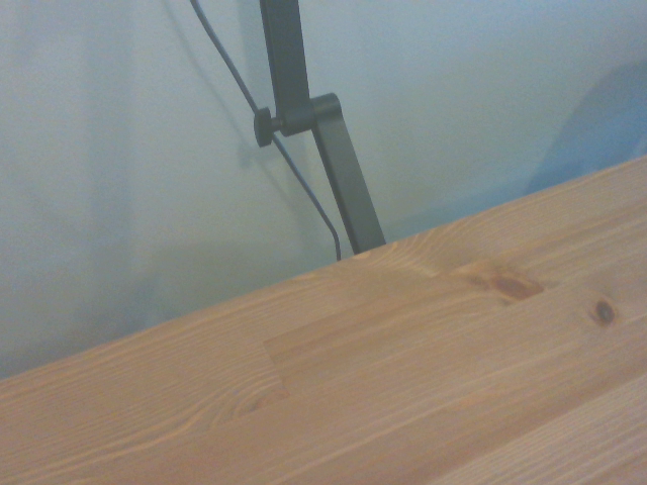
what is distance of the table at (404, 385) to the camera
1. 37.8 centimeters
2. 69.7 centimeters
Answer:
1. 37.8 centimeters
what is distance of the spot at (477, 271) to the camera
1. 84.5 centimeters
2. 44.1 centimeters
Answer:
2. 44.1 centimeters
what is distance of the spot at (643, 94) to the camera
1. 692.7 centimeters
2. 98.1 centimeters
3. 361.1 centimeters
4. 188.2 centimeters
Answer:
2. 98.1 centimeters
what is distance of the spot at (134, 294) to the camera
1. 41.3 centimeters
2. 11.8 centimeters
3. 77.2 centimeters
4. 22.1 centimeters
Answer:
3. 77.2 centimeters
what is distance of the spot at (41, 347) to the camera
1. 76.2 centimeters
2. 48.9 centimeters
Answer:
1. 76.2 centimeters
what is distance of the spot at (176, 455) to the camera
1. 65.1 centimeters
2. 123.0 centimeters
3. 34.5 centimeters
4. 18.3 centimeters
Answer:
3. 34.5 centimeters
